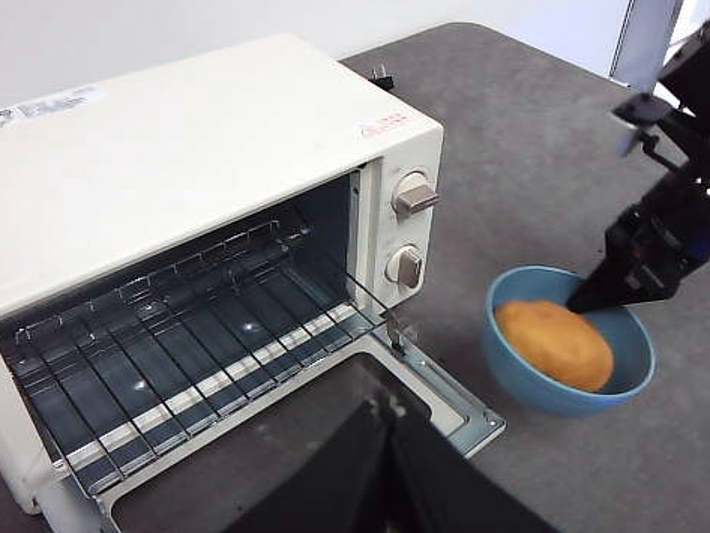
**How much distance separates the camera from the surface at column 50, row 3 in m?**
roughly 0.752 metres

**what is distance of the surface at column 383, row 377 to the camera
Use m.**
roughly 0.593 metres

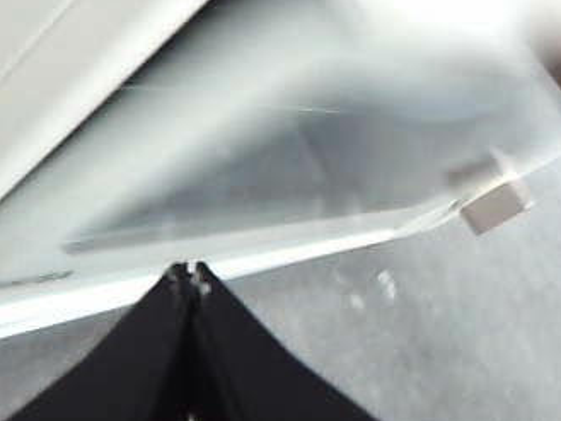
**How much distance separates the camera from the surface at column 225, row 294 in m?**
roughly 0.118 metres

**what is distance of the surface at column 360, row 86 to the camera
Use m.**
roughly 0.184 metres

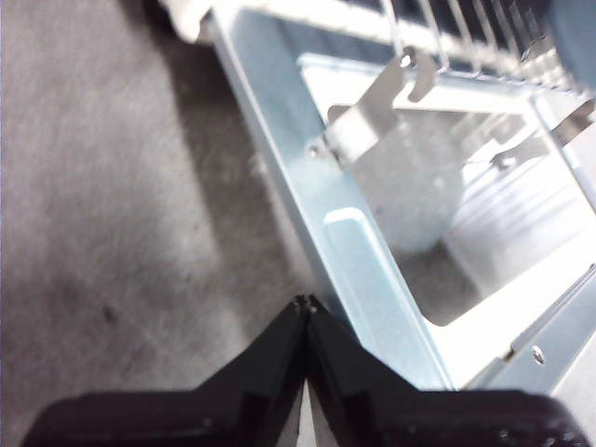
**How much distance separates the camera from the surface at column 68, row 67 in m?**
roughly 0.157 metres

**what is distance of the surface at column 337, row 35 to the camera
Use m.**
roughly 0.183 metres

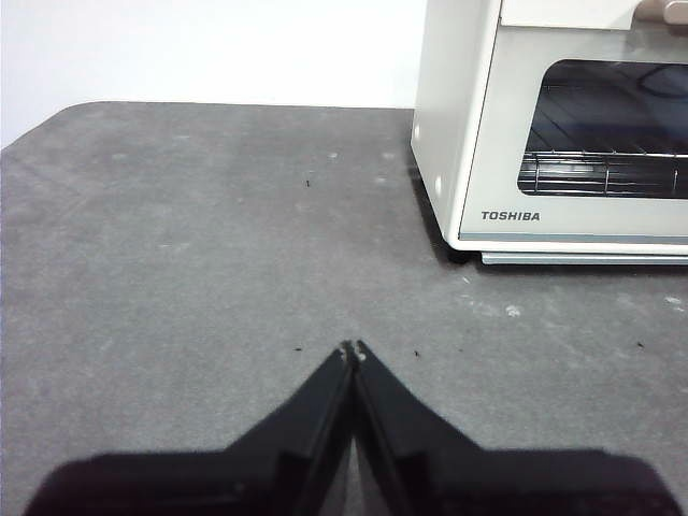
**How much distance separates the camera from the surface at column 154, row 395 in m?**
roughly 0.270 metres

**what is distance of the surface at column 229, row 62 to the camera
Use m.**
roughly 0.704 metres

